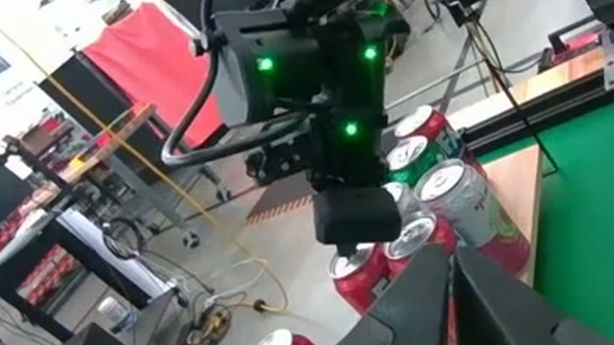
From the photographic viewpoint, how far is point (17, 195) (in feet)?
10.81

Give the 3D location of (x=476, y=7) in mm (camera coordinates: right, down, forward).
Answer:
(387, -378, 1208)

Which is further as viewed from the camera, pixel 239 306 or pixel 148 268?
pixel 148 268

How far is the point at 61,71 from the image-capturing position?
17.026 ft

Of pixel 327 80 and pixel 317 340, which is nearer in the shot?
pixel 327 80

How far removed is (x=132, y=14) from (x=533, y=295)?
19.617ft

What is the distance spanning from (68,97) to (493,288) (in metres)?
5.40

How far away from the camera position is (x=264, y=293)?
117.36 inches

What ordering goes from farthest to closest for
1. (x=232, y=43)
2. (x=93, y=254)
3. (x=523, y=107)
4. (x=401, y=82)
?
(x=401, y=82), (x=93, y=254), (x=523, y=107), (x=232, y=43)

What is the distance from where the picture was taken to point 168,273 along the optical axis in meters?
4.03

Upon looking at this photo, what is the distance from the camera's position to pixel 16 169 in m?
3.59

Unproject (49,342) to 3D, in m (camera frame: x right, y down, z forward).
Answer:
(-1.458, 0.982, 3.429)

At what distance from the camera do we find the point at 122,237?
3734 millimetres

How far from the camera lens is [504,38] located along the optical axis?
127.56 inches

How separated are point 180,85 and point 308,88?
557.0 cm

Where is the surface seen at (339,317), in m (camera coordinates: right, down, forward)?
(0.143, 0.616, 2.342)

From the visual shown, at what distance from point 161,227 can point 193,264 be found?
2.911 ft

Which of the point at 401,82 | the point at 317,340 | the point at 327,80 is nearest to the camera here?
the point at 327,80

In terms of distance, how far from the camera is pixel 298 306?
2.64 meters

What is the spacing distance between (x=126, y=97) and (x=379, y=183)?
5335 millimetres

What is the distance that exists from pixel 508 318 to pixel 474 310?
11 millimetres

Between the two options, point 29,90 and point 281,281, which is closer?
point 281,281

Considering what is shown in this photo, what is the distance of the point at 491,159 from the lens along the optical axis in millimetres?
784
